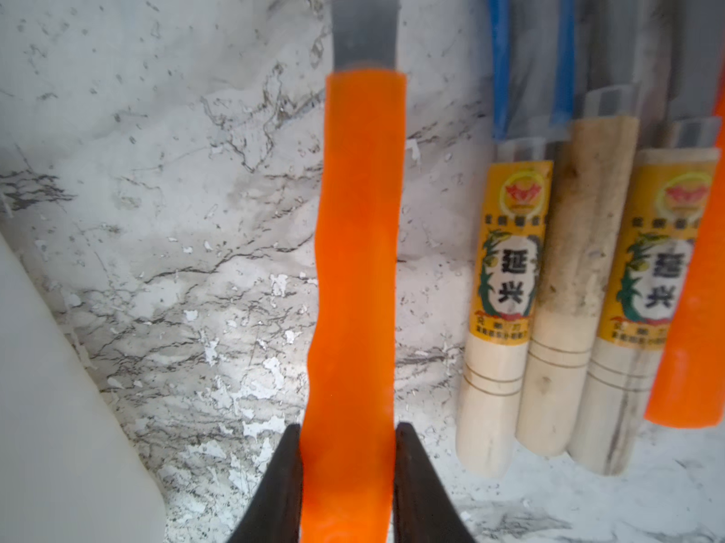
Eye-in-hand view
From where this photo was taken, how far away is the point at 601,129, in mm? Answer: ~105 mm
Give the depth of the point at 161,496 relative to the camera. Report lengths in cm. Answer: ~18.0 cm
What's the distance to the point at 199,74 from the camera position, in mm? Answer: ~113 mm
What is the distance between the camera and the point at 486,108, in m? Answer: ~0.119 m
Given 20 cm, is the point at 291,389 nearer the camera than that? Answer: yes
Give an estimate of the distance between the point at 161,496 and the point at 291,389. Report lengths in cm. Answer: ~11.5 cm
